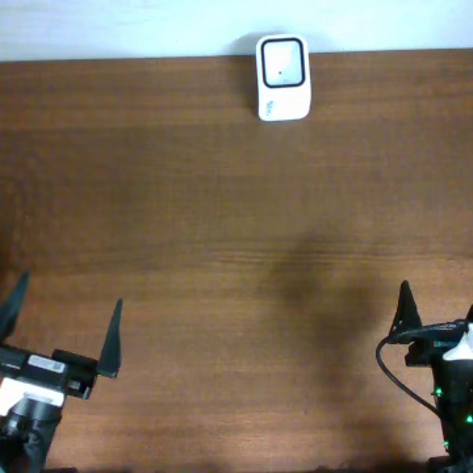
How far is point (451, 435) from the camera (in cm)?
66.9
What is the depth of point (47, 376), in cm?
60.2
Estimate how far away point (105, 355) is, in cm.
60.7
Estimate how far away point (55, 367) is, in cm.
63.8
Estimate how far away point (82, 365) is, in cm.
64.5
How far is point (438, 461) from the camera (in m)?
0.704
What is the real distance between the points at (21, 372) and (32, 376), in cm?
1.1
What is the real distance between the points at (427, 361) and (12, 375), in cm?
47.9
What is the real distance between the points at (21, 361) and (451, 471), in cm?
46.7
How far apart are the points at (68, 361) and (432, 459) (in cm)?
44.2
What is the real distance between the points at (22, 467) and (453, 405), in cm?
46.1
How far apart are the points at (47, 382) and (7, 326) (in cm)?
8.4
